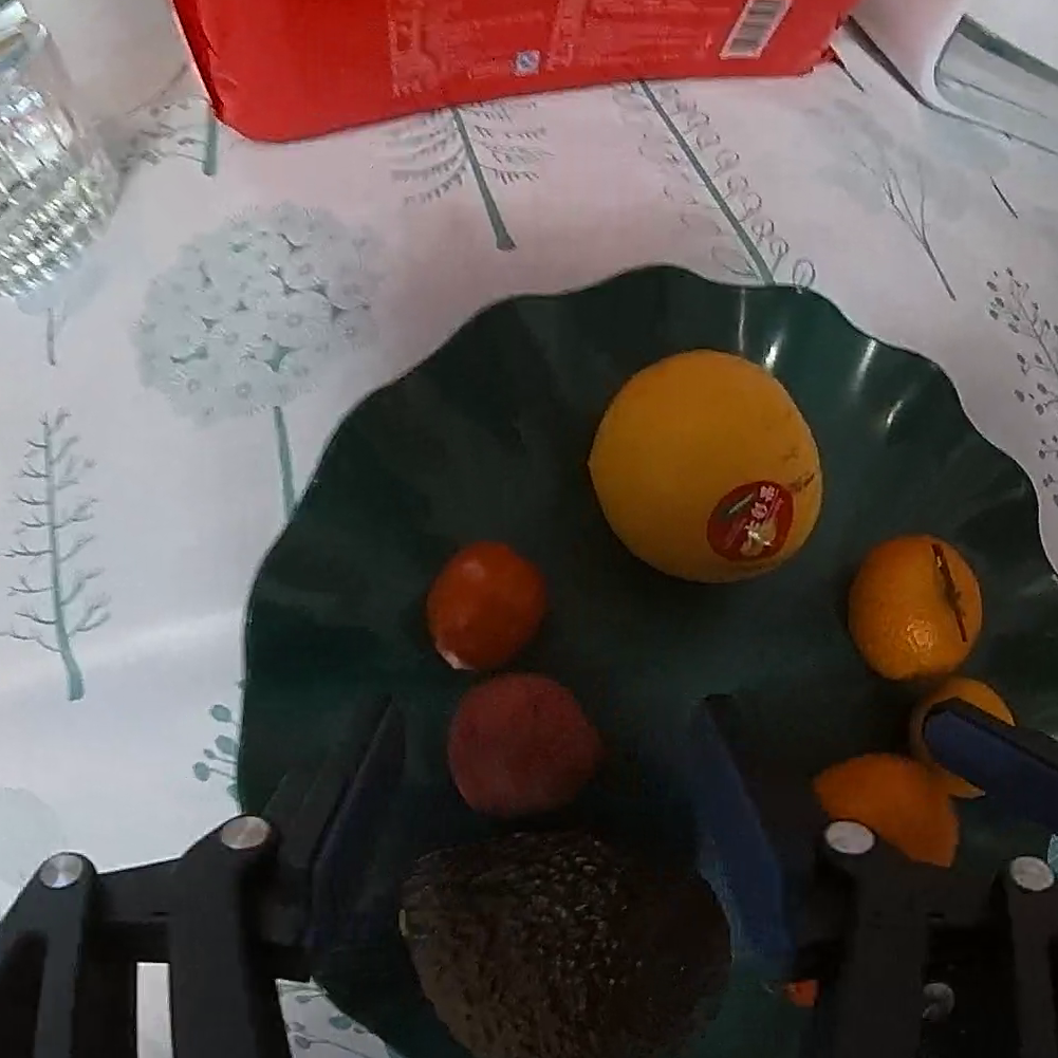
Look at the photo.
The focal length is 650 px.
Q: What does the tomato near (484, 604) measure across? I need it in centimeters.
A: 3cm
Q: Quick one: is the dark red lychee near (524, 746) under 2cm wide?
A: no
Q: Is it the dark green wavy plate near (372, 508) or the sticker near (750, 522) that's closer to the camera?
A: the sticker
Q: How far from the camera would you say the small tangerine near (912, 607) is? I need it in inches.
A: 6in
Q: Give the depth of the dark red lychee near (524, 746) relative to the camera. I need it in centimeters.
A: 14cm
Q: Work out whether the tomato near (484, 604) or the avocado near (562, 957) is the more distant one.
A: the tomato
